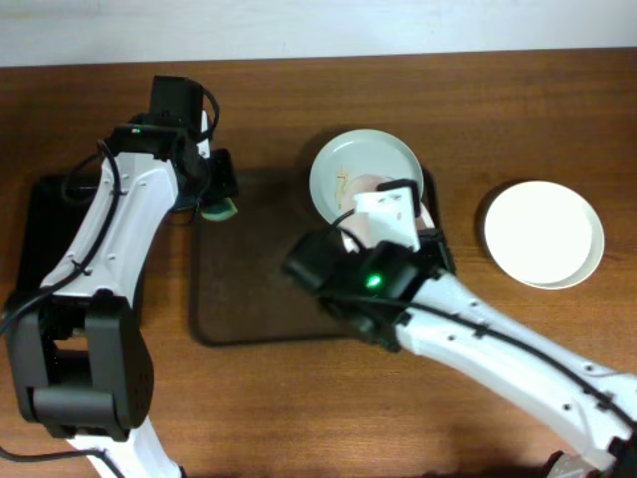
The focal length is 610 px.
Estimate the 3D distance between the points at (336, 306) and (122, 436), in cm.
21.8
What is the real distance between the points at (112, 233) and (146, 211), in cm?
4.9
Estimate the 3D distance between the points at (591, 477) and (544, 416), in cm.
9.4
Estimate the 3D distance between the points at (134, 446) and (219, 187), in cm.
35.0
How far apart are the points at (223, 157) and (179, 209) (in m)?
0.09
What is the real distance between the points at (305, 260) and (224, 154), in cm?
28.3
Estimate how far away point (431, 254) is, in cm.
63.9
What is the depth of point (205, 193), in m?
0.77
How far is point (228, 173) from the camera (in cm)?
79.1
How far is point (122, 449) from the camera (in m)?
0.53
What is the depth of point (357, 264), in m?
0.57
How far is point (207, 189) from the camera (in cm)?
77.1
